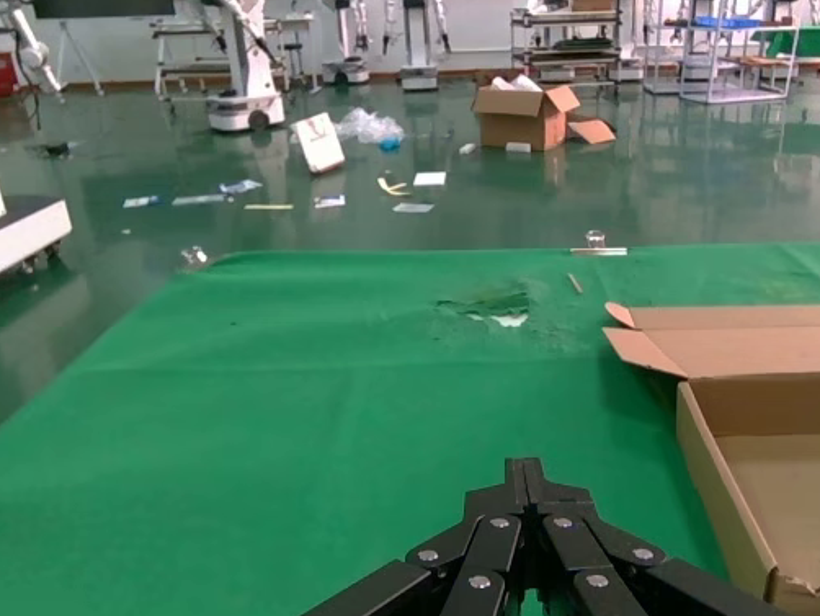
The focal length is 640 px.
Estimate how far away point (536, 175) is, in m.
3.60
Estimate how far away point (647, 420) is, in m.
0.49
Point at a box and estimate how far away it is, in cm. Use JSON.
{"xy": [513, 116], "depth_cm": 402.5}
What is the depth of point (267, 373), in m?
0.56
